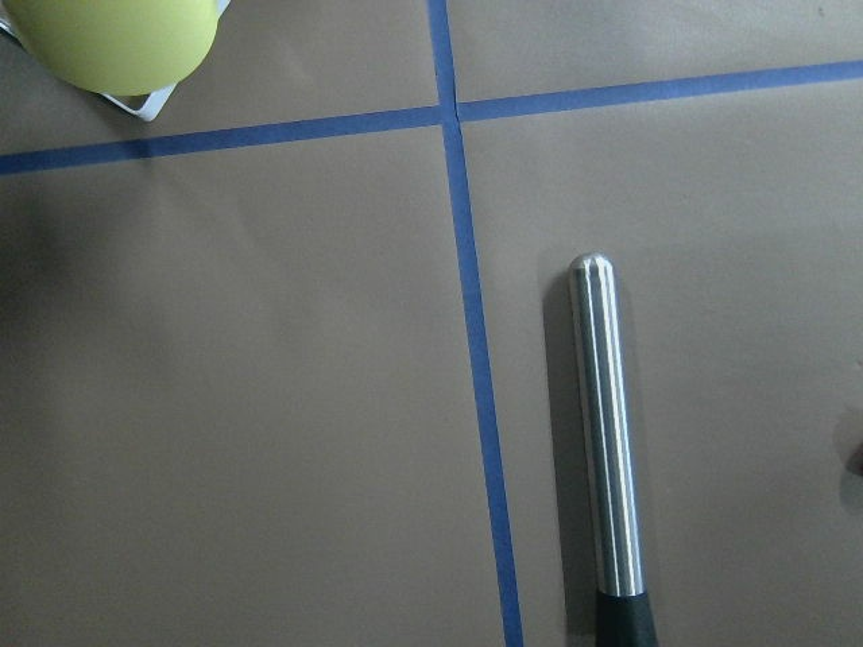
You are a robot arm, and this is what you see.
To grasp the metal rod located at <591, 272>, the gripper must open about 2.2 cm.
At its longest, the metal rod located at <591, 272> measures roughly 17.4 cm.
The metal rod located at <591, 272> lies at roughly 31.6 cm from the camera.
